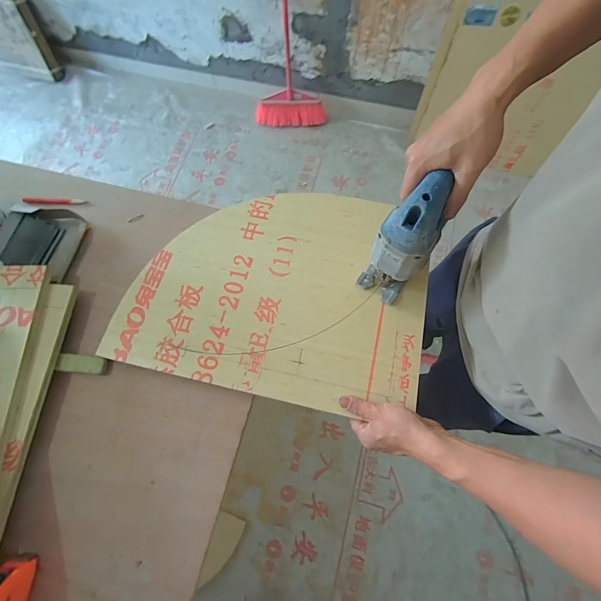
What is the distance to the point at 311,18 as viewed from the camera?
126.0 centimetres

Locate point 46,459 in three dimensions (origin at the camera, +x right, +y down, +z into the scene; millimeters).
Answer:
(-387, 242, 469)

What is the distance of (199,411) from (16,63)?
2.213m

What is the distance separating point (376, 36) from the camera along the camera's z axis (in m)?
1.268

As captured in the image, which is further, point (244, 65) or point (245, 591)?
point (244, 65)

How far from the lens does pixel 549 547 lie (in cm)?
26.9

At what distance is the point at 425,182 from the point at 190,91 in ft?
5.837

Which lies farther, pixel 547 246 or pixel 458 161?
pixel 458 161

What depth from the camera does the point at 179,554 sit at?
0.423m

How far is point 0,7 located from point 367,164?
71.55 inches

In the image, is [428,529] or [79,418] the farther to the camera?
[428,529]

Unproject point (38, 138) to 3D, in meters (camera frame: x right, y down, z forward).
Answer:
(-1.349, -0.834, 1.579)

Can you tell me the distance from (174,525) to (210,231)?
0.460 metres

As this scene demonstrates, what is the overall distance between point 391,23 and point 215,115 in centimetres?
90.5

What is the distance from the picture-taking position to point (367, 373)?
0.466 m

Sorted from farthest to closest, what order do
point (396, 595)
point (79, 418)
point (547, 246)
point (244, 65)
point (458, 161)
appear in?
point (244, 65) → point (396, 595) → point (79, 418) → point (458, 161) → point (547, 246)

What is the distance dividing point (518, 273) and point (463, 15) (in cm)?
129.1

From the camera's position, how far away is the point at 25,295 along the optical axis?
49.4 centimetres

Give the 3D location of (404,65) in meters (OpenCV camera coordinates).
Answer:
(0.450, -1.020, 1.334)

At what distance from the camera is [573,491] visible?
10.94 inches

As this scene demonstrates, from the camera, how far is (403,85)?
141.0 centimetres

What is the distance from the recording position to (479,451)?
0.343 meters

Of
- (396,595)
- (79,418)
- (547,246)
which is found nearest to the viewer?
(547,246)
